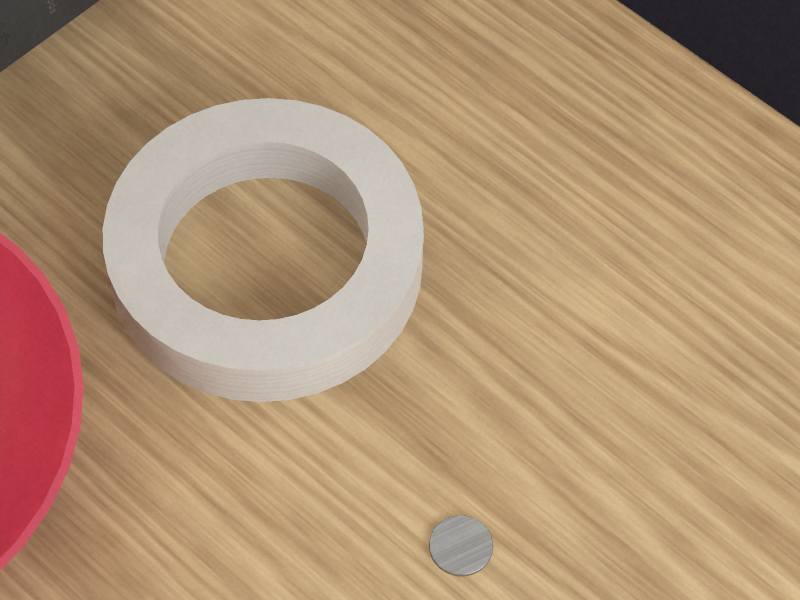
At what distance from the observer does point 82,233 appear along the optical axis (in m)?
0.746

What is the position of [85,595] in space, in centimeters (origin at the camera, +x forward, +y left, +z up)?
(67.3, 10.6, -10.0)

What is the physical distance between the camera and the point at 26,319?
69.4 centimetres

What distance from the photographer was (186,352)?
0.693 metres

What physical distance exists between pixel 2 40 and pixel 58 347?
152mm

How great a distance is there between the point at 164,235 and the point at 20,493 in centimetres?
11.7

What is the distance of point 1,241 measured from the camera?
0.693 meters

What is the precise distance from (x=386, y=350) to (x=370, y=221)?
4.7cm

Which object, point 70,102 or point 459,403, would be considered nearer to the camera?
point 459,403

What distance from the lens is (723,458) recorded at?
0.700 meters

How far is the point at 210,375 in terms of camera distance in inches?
27.52

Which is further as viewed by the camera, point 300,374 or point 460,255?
point 460,255

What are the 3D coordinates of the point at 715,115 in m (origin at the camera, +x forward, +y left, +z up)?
(0.774, -0.123, 0.072)

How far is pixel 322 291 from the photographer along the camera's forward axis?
734 mm

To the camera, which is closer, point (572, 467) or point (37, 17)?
point (572, 467)

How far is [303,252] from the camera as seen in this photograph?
2.435ft

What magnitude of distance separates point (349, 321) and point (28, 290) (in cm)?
11.2
